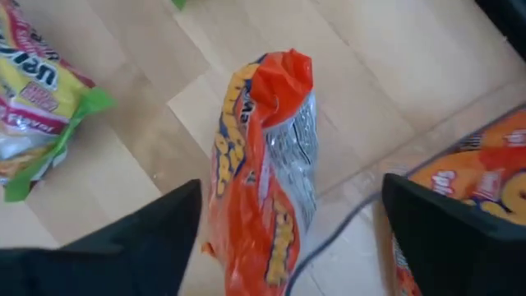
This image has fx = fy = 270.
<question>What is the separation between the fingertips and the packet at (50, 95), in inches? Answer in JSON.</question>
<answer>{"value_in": 6.3}</answer>
